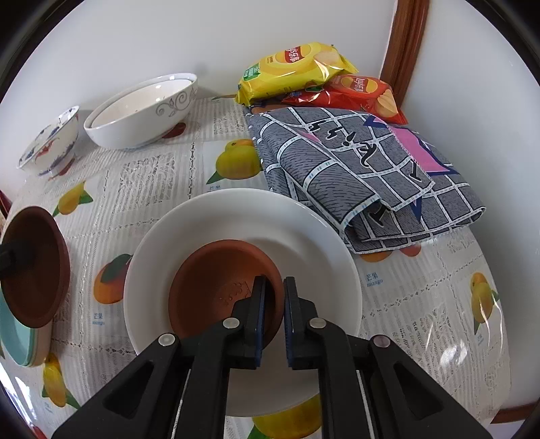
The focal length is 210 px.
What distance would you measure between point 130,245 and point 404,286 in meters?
0.253

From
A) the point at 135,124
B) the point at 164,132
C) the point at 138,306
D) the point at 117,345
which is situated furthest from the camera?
the point at 164,132

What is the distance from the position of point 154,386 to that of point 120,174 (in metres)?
0.259

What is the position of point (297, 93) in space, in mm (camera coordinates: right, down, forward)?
(37, -216, 278)

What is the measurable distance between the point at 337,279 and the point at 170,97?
0.261 meters

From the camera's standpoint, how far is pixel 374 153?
20.6 cm

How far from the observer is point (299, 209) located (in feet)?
0.389

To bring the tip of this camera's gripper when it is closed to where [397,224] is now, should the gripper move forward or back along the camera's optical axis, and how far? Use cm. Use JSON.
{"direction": "forward", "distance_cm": 4.0}

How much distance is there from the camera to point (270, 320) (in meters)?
0.100

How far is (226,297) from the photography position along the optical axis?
12.2 cm

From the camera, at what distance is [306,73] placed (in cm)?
23.0

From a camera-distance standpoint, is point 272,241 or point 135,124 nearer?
point 272,241

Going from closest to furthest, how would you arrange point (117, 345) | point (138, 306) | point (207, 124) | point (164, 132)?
point (138, 306) → point (117, 345) → point (164, 132) → point (207, 124)

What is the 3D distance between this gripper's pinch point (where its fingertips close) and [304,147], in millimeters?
107

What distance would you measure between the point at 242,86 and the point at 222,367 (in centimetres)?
33.4

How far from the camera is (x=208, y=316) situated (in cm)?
11.5

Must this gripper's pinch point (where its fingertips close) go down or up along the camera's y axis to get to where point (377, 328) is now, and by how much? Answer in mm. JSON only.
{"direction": "down", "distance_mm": 40}

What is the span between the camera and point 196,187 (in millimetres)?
202

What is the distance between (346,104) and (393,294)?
272 mm

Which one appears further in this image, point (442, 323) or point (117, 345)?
point (442, 323)

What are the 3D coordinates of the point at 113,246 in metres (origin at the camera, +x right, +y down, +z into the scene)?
(-0.157, 0.015, 0.158)

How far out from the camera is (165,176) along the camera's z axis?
208 mm

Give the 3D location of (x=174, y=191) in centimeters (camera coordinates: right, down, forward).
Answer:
(-10.3, -4.0, 19.7)

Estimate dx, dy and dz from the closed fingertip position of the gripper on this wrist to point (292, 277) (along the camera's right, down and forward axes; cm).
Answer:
(0.9, -1.1, -1.7)

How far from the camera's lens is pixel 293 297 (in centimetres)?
9.6

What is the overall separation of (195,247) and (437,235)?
0.239 meters
